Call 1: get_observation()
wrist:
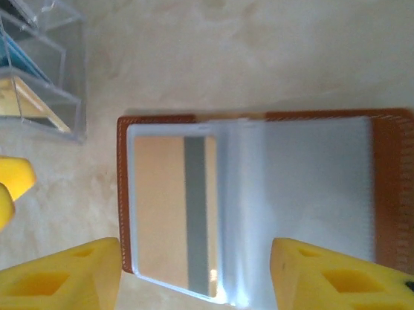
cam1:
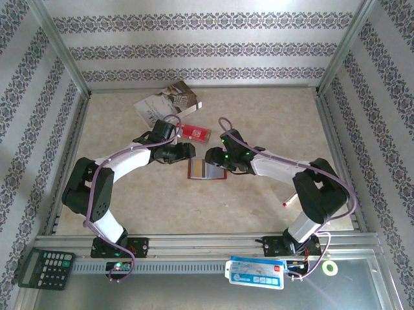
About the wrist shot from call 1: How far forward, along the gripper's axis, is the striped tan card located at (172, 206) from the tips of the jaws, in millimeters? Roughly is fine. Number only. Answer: 64
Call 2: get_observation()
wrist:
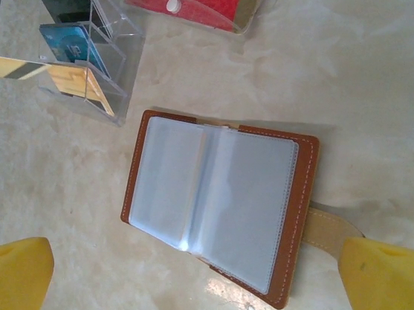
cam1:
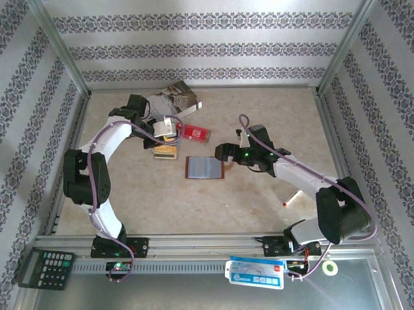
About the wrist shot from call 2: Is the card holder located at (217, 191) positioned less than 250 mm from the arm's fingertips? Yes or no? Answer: Yes.
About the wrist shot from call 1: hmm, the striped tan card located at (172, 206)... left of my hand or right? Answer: left
